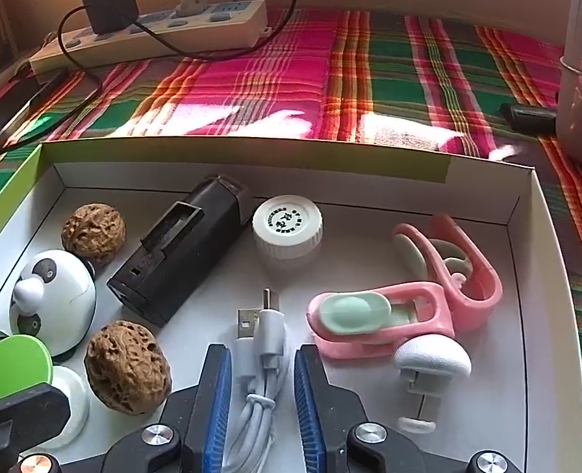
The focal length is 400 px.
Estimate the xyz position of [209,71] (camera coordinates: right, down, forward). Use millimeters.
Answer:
(-62, -131, 294)

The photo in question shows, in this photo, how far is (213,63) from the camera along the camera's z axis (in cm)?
30.4

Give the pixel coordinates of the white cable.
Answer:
(262,394)

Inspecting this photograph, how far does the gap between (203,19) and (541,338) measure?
34.9cm

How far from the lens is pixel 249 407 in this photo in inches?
4.65

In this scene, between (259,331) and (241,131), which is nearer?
(259,331)

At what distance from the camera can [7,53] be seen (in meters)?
0.43

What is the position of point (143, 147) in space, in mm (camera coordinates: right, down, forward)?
(-69, -43, 175)

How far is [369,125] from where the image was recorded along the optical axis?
0.725 ft

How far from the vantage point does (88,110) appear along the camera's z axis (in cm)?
27.5

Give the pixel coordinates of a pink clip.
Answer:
[404, 295]

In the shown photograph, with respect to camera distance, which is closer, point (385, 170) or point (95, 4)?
point (385, 170)

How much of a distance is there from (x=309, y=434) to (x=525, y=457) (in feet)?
0.28

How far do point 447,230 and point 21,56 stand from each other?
1.962 ft

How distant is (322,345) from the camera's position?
13.6cm

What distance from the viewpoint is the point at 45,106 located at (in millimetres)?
302

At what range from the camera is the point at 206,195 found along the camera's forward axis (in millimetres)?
159

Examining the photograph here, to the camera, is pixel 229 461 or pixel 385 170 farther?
pixel 385 170

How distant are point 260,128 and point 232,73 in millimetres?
86
